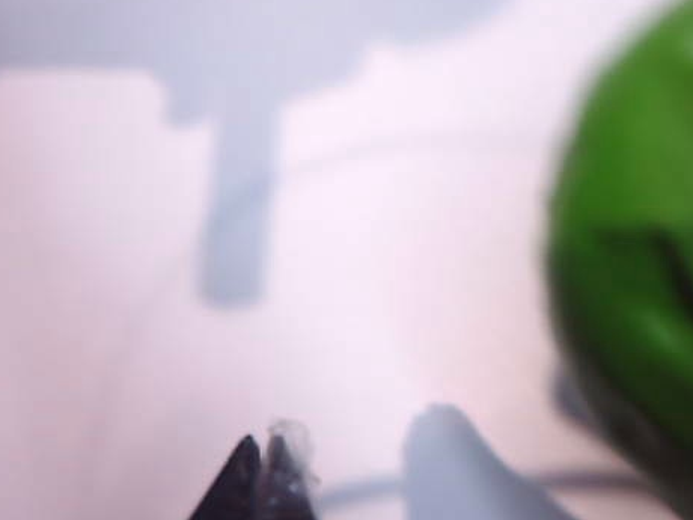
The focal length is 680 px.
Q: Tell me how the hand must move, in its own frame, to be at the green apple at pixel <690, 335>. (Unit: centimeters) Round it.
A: Right by 5 centimetres, up by 3 centimetres, back by 1 centimetre
